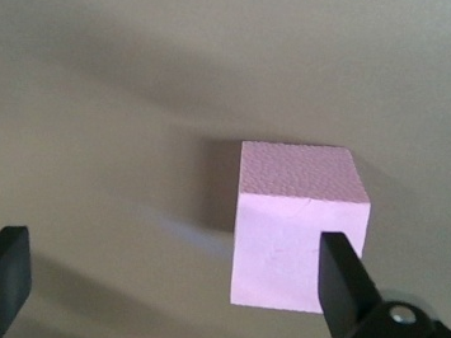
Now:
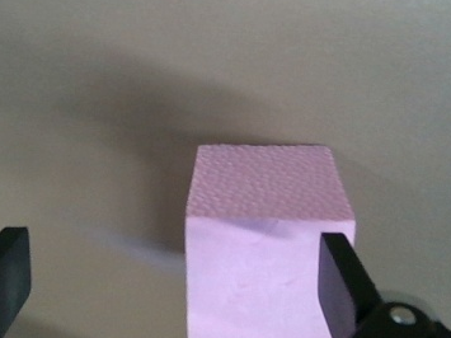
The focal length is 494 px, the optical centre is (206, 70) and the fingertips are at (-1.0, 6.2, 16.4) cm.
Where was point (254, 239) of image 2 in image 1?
[291, 214]
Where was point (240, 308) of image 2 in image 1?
[275, 268]
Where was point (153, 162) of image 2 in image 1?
[202, 153]
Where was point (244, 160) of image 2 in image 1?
[280, 155]
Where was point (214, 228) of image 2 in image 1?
[259, 203]
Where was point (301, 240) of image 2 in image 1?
[328, 217]
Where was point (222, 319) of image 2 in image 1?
[260, 277]
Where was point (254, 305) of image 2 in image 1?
[286, 267]
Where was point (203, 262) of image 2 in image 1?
[249, 230]
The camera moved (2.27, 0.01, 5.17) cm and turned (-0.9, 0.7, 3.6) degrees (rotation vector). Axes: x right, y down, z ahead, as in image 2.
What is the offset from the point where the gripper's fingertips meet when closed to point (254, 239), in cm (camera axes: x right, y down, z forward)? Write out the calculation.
Match in image 1: (291, 214)
Lens distortion: small
With the camera's turn undone = (291, 214) rotated by (0.9, -0.7, -3.6) degrees = (293, 200)
Disparity in x = 293 - 254 = 39 px
Pixels from centre = 293 - 206 = 87 px
Depth = (focal length * move right - pixels from centre * move ahead) / disparity = (494 * 2.27 - 87 * 5.17) / 39 = (1121.38 - 449.79) / 39 = 671.59 / 39 = 17.2 cm
Right of the camera = (x - centre x) * depth / focal length = (254 - 206) * 17.2 / 494 = 1.7 cm
Down from the camera = (y - centre y) * depth / focal length = (239 - 70) * 17.2 / 494 = 5.9 cm
Offset = (right, down, depth) - fingertips = (1.7, 5.9, 17.2) - (-1.0, 6.2, 16.4) = (2.7, -0.3, 0.8) cm
Between the fingers? maybe
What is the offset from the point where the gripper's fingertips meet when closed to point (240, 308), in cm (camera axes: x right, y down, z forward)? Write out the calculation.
Match in image 1: (275, 268)
Lens distortion: small
With the camera's turn undone = (275, 268) rotated by (0.9, -0.7, -3.6) degrees = (280, 254)
Disparity in y = 254 - 308 = -54 px
Pixels from centre = 254 - 70 = 184 px
Depth = (focal length * move down - pixels from centre * move ahead) / disparity = (494 * 0.01 - 184 * 5.17) / (-54) = (4.94 - 951.28) / (-54) = -946.34 / (-54) = 17.5 cm
Right of the camera = (x - centre x) * depth / focal length = (240 - 206) * 17.5 / 494 = 1.2 cm
Down from the camera = (y - centre y) * depth / focal length = (308 - 70) * 17.5 / 494 = 8.4 cm
Offset = (right, down, depth) - fingertips = (1.2, 8.4, 17.5) - (-1.0, 6.2, 16.4) = (2.2, 2.2, 1.1) cm
Between the fingers? no
